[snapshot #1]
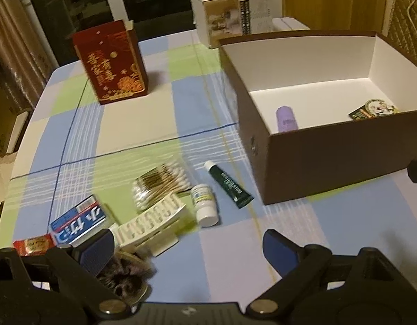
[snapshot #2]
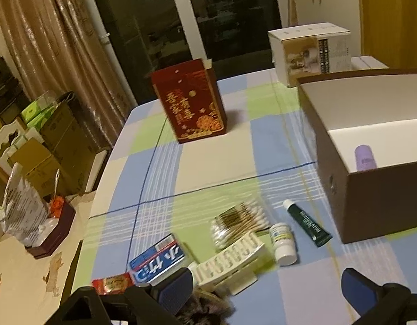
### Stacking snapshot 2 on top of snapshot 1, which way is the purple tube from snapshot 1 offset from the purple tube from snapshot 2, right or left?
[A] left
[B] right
A

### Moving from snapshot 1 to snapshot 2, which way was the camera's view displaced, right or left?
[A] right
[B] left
B

